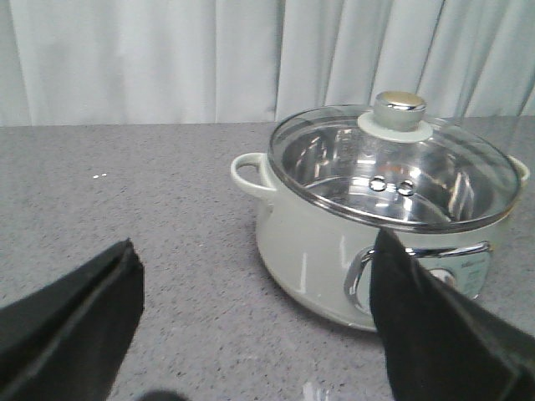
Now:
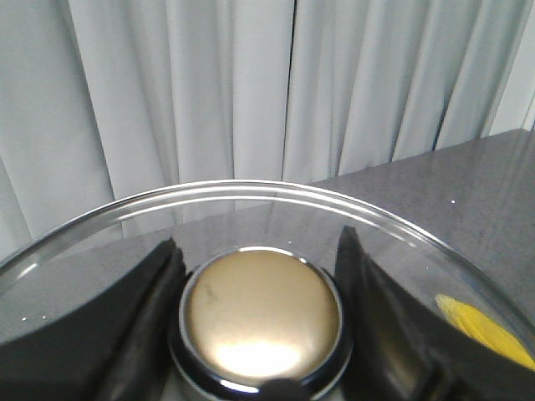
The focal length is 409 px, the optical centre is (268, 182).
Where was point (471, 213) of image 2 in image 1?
out of view
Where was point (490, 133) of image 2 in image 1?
out of view
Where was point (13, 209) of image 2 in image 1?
[209, 75]
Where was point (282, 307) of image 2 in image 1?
out of view
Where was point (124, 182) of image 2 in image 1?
[287, 73]
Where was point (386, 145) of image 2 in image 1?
[516, 96]
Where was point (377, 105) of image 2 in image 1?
[515, 51]
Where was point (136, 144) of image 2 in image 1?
[304, 41]
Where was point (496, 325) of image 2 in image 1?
out of view
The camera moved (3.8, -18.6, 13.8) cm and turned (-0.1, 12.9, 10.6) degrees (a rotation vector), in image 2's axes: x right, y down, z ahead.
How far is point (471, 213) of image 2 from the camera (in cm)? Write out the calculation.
Match in image 1: out of view, so can't triangulate
Estimated depth ≈ 70.8 cm
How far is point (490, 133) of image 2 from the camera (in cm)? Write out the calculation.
Match in image 1: out of view, so can't triangulate
Estimated depth ≈ 98.0 cm
